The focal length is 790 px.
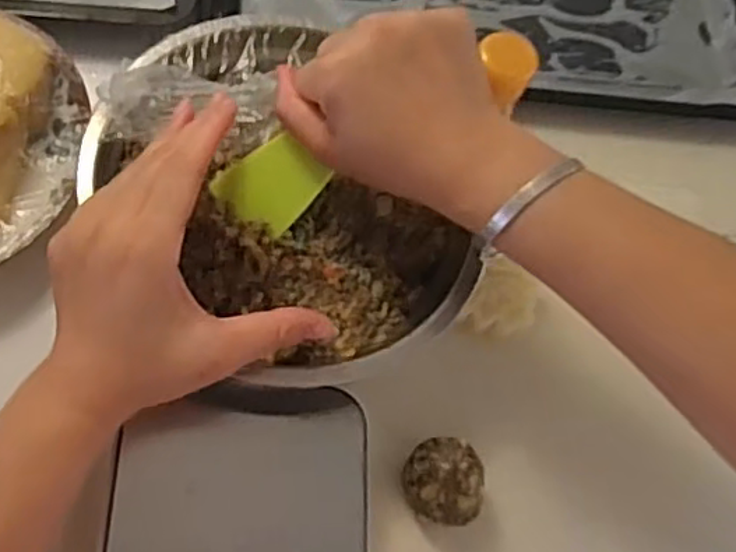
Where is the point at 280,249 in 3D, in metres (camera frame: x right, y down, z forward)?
(-0.049, -0.015, 0.416)

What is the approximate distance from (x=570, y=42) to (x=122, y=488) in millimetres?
422

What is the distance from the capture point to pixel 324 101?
14.53 inches

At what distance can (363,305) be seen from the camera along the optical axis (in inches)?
16.66

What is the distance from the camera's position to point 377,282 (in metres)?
0.429

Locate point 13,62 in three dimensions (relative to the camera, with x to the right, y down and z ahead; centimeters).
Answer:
(-20.5, -12.3, 41.8)

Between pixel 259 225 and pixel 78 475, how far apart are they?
0.498 feet

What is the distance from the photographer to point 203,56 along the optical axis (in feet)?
1.436

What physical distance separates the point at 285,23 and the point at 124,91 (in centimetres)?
11.8

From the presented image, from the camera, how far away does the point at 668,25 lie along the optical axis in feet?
1.994

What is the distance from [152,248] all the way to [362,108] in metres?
0.117

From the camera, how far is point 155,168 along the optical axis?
0.358 m

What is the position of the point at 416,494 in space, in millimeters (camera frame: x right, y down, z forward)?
(19, 105, 421)

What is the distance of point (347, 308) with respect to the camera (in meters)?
0.420

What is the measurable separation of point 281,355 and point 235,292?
0.041 metres

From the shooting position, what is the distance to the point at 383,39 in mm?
366

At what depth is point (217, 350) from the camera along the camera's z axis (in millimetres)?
351
